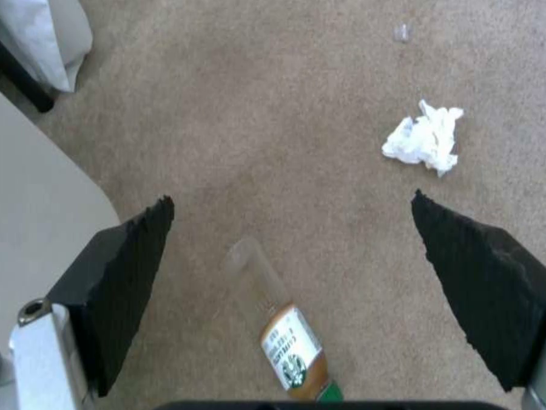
How much further from the camera does the spot at pixel column 397, row 96 appear to be than the bottle at column 289, row 350? (Unit: mm) Return JSON. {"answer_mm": 138}
I need the actual distance from the tissue at column 424, row 138 to the bottle at column 289, row 350, not the on-screen one. (Unit: mm) Return JSON. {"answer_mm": 267}
Find the distance between the spot at pixel column 448, row 116 and the camera. (Unit: mm) Return JSON. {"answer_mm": 383}
